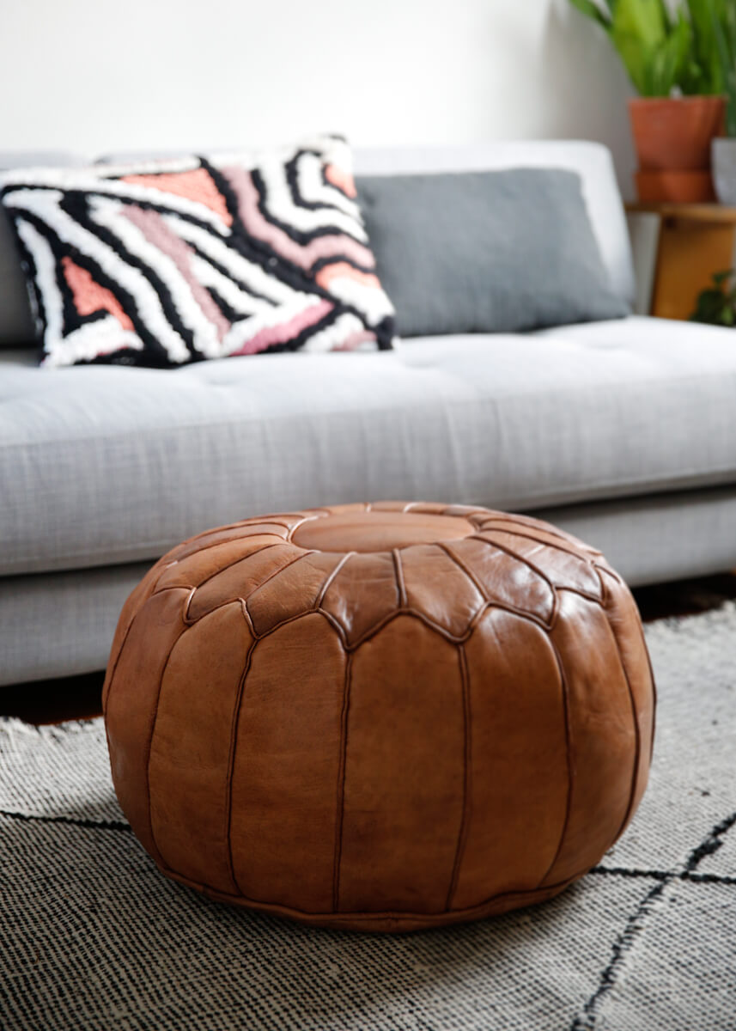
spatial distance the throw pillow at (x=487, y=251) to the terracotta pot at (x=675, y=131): 75 centimetres
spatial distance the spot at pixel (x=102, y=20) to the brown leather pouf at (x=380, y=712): 179 centimetres
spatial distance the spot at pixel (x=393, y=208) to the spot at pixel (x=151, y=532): 91 centimetres
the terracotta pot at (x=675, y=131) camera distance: 327 centimetres
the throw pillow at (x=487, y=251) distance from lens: 274 centimetres
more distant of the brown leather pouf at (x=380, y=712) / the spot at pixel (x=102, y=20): the spot at pixel (x=102, y=20)
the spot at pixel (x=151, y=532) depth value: 206 centimetres
